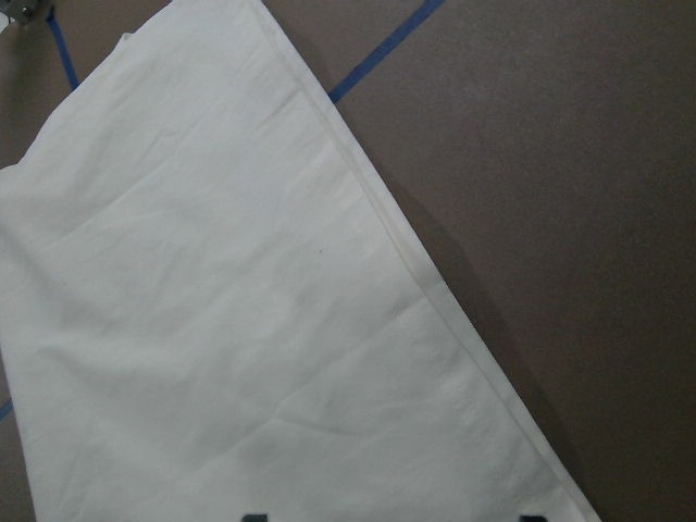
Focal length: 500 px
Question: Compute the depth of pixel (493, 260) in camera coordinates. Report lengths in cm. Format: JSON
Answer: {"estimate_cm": 24.7}

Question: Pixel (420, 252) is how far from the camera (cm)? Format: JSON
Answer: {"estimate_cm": 26.4}

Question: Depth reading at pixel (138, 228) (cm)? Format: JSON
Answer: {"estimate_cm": 37.2}

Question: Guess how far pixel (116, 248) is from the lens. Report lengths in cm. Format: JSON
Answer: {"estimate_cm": 37.8}

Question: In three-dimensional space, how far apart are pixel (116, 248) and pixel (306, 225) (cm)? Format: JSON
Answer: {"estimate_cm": 16.8}

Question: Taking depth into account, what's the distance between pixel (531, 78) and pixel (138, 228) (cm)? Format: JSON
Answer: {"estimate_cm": 28.3}

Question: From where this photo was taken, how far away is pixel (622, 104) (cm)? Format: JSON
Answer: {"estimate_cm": 23.5}

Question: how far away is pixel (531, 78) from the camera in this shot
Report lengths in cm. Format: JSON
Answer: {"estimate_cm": 25.9}

